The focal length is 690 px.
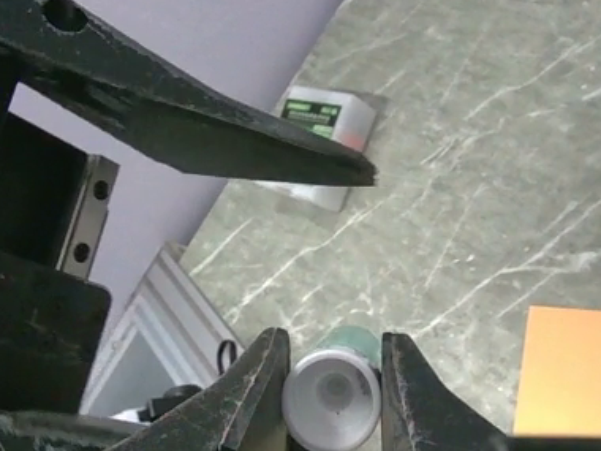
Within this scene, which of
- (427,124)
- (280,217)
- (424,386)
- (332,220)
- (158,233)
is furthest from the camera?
(158,233)

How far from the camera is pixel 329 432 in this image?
0.128 metres

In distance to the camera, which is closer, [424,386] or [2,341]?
[424,386]

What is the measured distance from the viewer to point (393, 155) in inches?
25.26

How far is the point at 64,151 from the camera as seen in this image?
8.41 inches

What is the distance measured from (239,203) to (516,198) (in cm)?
32.7

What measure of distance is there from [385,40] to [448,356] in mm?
325

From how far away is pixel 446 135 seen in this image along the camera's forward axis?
1.991ft

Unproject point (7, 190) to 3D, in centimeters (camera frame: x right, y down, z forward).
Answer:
(-8.2, -0.9, 20.1)

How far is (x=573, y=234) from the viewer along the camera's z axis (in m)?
0.505

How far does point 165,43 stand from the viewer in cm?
69.1

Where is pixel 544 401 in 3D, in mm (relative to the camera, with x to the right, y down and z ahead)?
(179, 128, 482)

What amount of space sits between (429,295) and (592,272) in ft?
0.455

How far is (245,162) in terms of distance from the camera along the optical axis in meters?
0.188

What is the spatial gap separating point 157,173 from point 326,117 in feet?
0.728

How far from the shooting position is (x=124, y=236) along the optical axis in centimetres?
79.4

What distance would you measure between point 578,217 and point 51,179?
41.0 centimetres

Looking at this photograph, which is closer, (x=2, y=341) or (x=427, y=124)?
(x=2, y=341)

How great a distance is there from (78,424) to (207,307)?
58.6 cm

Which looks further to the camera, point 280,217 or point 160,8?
point 280,217

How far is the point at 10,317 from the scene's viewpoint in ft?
0.613

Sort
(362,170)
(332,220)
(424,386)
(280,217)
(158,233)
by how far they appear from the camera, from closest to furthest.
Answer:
(424,386), (362,170), (332,220), (280,217), (158,233)

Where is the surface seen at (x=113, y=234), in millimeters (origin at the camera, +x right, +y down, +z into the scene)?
(-206, 12, 786)
